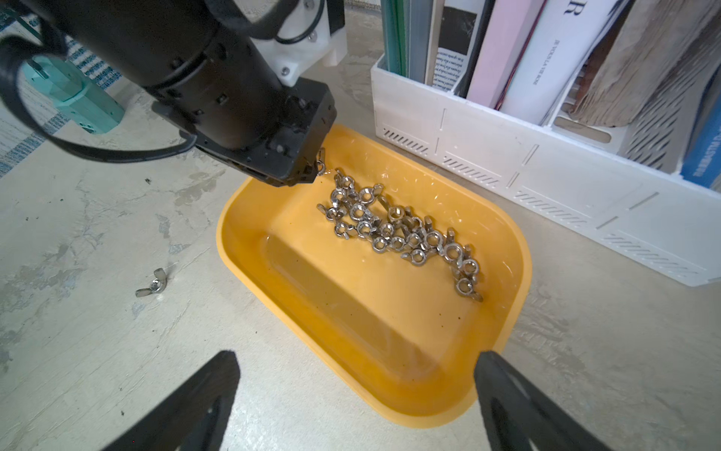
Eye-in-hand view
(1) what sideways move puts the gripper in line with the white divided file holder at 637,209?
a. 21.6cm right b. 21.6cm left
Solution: a
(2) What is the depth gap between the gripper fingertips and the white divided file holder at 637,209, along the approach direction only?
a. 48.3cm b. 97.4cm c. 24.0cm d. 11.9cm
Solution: d
